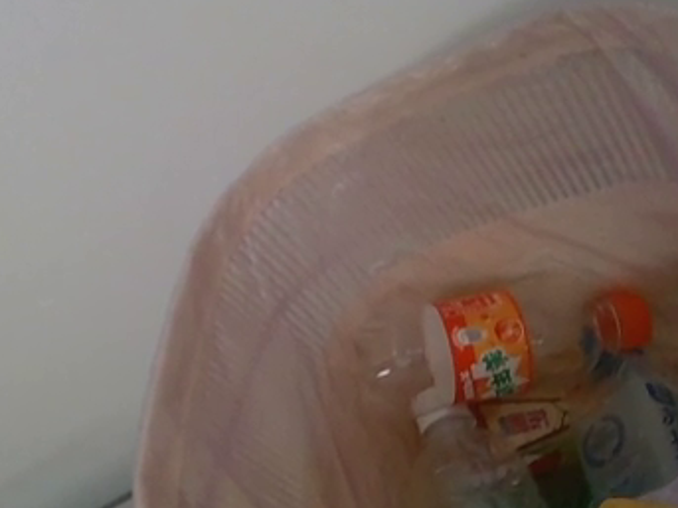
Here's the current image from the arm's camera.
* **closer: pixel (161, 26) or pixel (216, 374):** pixel (216, 374)
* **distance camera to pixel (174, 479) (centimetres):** 32
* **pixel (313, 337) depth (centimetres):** 43
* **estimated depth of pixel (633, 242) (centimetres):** 43
